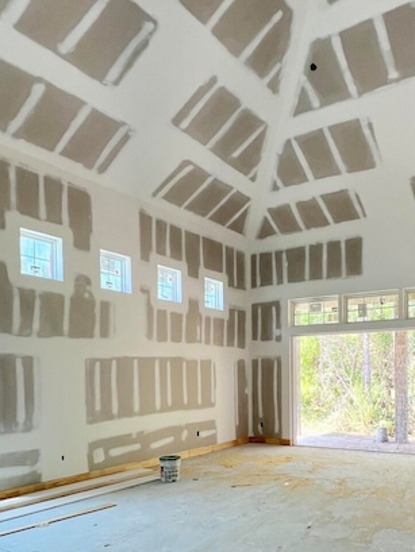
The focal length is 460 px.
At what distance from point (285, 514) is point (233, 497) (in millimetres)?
901

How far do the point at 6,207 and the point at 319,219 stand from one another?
503cm

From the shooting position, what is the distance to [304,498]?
4433mm

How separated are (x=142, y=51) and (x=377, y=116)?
10.8 ft

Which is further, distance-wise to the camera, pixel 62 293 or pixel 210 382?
pixel 210 382

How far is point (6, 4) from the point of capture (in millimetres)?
5046

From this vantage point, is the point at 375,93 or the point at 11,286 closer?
the point at 11,286

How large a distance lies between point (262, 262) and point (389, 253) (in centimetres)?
254

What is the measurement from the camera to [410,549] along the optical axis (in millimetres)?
2867

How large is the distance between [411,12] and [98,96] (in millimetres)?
3710

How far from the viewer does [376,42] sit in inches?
246

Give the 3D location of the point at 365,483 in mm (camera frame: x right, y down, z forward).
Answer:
(1929, 2531, 4931)

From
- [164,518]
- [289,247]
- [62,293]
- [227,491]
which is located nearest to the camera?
[164,518]

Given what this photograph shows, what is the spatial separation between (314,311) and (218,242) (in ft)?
7.17

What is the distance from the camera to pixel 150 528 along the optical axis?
377 centimetres

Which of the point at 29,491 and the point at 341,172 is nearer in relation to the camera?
the point at 29,491

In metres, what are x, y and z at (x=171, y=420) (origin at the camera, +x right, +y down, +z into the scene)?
(-0.56, 2.35, 7.10)

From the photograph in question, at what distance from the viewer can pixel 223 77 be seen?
6.59 metres

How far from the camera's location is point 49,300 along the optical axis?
5885mm

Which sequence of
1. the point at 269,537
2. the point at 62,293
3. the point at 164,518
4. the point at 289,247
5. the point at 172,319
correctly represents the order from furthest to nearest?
the point at 289,247
the point at 172,319
the point at 62,293
the point at 164,518
the point at 269,537

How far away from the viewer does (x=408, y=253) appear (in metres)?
7.49

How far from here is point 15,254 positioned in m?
5.71

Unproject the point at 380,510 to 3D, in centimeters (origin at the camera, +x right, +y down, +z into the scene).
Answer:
(168, 228, 385)
